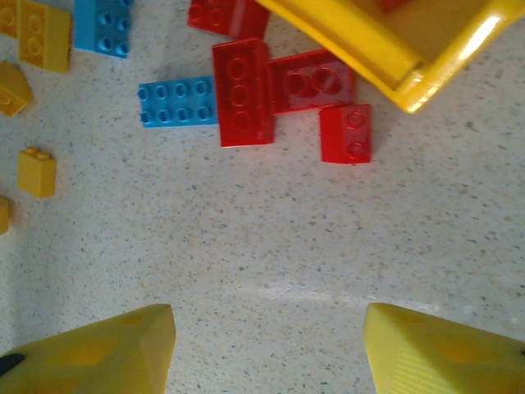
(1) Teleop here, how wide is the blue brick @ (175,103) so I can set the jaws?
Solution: 3.1 centimeters
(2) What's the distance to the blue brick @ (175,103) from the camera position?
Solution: 22.2 centimeters
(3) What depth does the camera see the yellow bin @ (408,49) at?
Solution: 14.6 centimeters
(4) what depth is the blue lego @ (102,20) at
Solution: 22.2 centimeters
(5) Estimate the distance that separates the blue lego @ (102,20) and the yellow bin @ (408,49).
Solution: 20.3 centimeters
